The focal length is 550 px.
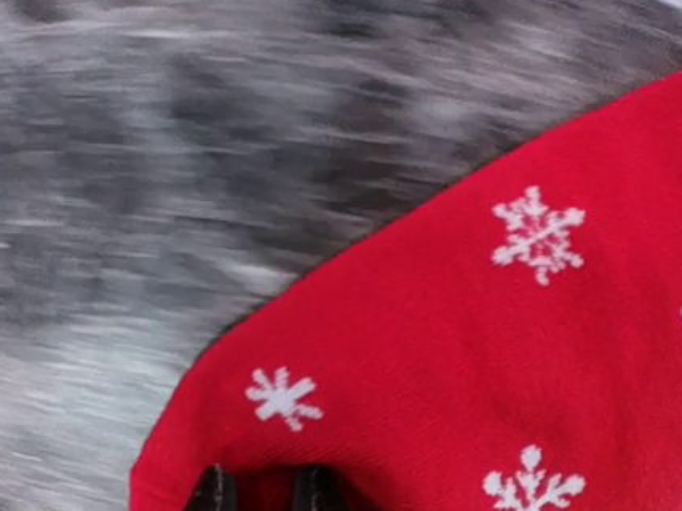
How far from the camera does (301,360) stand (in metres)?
0.085

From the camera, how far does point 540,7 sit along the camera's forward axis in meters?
0.080

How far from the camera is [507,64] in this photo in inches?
3.24

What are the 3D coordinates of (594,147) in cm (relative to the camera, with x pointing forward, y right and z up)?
(8.1, 4.1, 1.7)

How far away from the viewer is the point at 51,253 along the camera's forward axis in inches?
3.46

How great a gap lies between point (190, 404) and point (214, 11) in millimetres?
65

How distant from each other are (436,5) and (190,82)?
4.2cm

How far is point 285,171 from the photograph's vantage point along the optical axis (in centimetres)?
8.6

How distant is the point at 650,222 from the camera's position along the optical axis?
8.0cm

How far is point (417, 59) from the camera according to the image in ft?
0.270

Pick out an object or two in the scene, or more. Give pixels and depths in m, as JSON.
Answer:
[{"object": "red sock", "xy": [532, 376], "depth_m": 0.082}]

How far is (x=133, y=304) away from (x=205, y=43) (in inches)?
1.81

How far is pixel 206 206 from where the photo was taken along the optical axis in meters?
0.086

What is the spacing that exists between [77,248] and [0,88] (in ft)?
0.109

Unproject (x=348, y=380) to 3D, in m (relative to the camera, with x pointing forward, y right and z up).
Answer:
(0.084, 0.001, -0.019)
